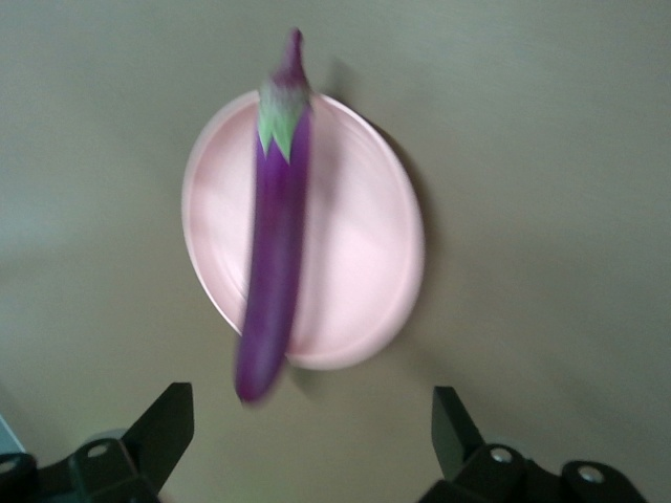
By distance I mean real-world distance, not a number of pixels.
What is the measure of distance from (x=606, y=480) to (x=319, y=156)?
0.24 metres

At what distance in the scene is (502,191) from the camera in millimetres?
240

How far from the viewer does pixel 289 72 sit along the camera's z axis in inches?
9.19

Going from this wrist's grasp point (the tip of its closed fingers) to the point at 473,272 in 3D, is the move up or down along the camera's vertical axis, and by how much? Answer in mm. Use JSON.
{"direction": "up", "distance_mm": 51}

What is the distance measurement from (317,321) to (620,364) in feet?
0.65

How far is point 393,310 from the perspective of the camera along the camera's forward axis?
0.888 ft

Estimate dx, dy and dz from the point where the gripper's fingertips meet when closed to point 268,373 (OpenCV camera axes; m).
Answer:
(-0.040, 0.022, 0.126)

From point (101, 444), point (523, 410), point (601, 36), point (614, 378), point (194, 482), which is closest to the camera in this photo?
point (101, 444)

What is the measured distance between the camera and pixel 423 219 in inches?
10.45

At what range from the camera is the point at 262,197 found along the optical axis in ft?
0.84

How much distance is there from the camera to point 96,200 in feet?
1.39

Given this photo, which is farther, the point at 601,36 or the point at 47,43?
the point at 47,43

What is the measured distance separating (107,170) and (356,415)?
33.6cm

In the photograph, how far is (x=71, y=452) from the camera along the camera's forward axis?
586 mm

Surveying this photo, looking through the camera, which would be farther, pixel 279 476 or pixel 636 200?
pixel 279 476

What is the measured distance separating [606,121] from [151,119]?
0.34m

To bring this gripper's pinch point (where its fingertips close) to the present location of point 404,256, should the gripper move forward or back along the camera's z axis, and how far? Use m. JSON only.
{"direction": "forward", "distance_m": 0.099}

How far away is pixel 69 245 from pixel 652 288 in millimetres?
541

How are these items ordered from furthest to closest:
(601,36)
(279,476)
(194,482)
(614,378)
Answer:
1. (194,482)
2. (279,476)
3. (614,378)
4. (601,36)

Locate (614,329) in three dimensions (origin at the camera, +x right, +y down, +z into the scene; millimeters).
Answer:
(157, 42, 229)

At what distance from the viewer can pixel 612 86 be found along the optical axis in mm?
205

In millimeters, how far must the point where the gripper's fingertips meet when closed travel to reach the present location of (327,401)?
186

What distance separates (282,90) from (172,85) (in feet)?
0.53

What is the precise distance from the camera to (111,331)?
0.47m

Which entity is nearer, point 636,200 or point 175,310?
point 636,200

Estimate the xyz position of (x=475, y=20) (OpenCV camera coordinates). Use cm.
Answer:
(7.7, -13.2, 22.6)

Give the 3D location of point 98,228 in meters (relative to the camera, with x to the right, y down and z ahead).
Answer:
(-0.259, -0.029, 0.433)
